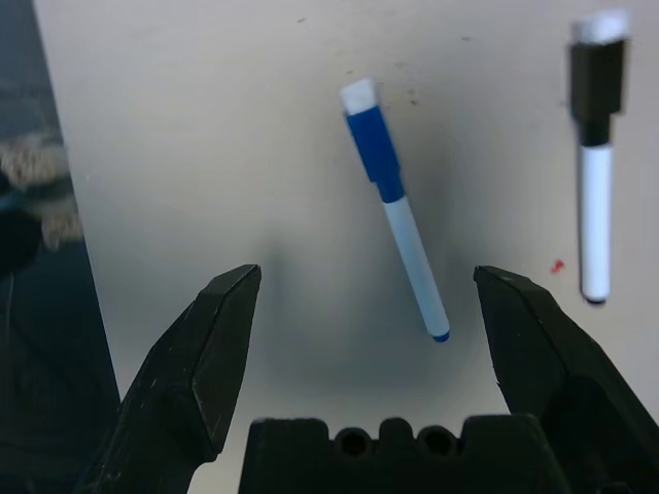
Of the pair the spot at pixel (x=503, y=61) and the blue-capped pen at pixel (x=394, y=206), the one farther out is the blue-capped pen at pixel (x=394, y=206).
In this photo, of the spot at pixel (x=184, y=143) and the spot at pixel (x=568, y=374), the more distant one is the spot at pixel (x=184, y=143).
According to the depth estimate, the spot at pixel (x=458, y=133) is 5 in from the camera.
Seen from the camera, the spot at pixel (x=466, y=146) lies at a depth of 6 in.
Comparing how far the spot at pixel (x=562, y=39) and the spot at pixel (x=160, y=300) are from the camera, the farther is the spot at pixel (x=160, y=300).
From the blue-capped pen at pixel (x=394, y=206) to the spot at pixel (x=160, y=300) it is 4 in.
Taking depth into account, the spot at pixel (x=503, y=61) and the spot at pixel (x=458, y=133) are 1 in apart.
